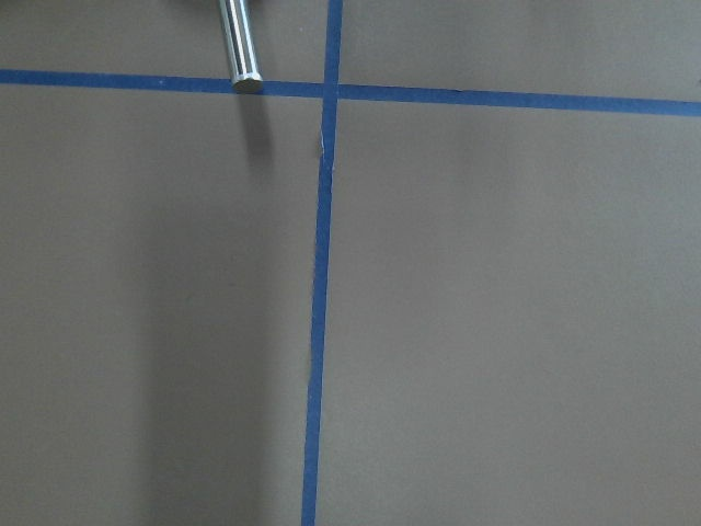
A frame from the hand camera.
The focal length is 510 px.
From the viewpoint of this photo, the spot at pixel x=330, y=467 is 359 millimeters away.
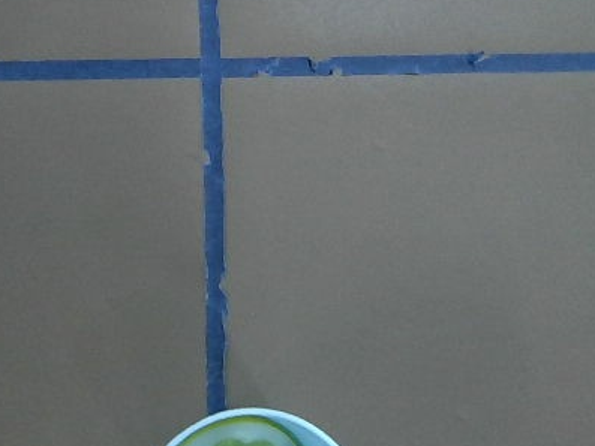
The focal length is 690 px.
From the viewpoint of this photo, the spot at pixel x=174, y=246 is 310 millimeters away.
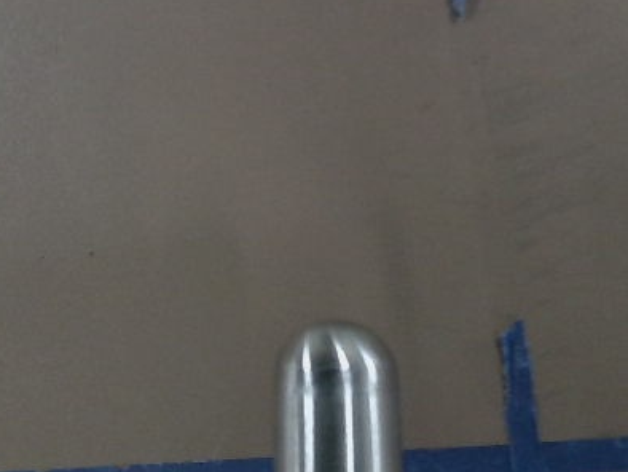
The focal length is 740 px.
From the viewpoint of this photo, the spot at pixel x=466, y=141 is 249 millimeters away.
